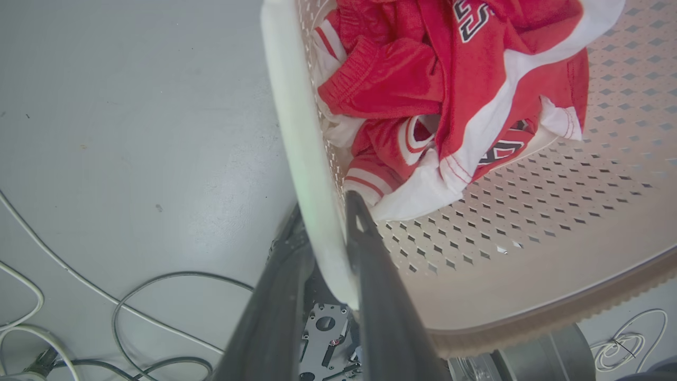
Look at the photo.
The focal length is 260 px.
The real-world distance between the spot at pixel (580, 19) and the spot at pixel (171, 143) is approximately 13.2 inches.
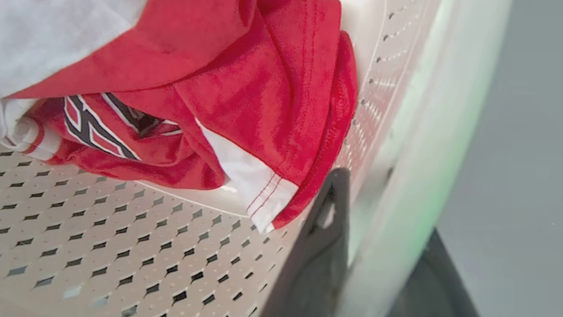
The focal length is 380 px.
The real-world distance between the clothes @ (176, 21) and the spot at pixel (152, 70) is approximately 1.1 inches.
